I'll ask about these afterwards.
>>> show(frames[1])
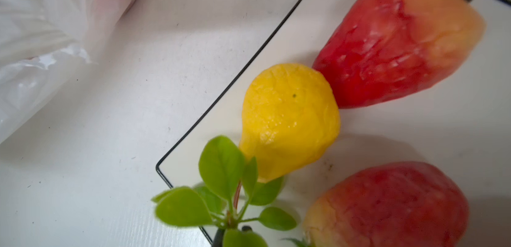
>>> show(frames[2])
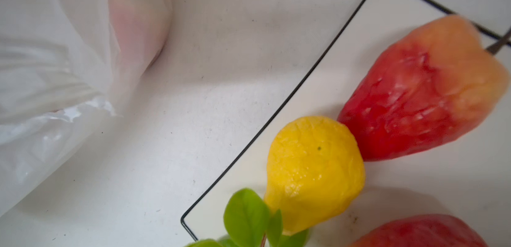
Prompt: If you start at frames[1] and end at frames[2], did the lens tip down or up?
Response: up

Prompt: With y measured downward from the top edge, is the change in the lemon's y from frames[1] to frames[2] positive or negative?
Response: positive

